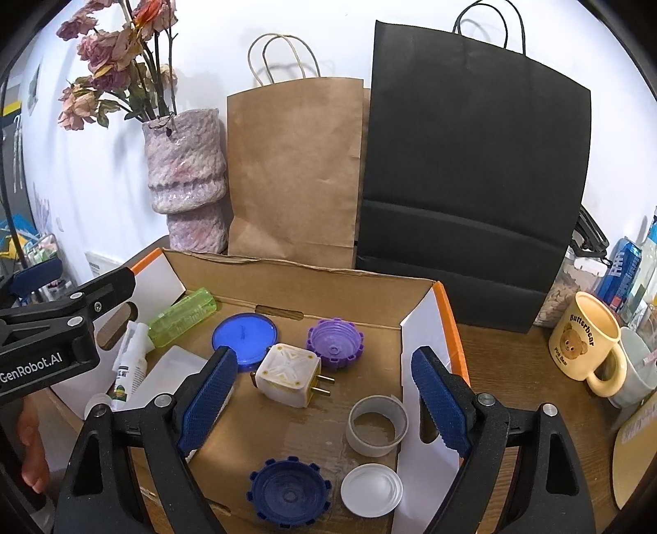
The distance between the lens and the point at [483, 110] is 0.159 m.
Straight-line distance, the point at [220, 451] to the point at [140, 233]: 0.625 m.
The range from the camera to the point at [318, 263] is 0.327 m.
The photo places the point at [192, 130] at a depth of 0.259 m.
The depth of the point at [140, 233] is 0.539 m.
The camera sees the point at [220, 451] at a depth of 0.147 m.
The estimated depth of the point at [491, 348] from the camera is 0.237 m.
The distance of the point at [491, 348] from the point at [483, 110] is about 0.252 m.
